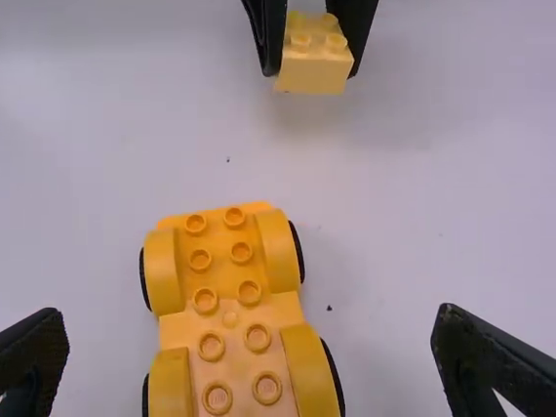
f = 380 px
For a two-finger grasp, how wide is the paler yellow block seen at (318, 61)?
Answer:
31 mm.
